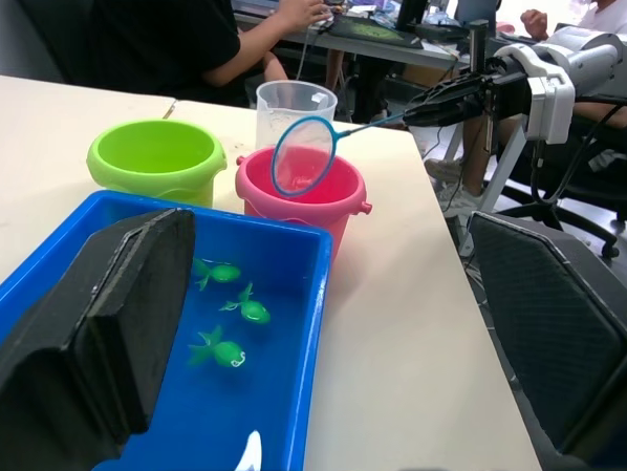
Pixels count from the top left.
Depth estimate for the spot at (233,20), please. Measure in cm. 91.2 cm or so.
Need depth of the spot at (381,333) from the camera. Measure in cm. About 34.0 cm from the camera.
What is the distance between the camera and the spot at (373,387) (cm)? Looks like 29.5 cm.
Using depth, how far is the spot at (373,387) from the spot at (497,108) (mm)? The distance is about 247 mm.
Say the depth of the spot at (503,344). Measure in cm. The depth is 8.6 cm.
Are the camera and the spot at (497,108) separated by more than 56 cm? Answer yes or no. no
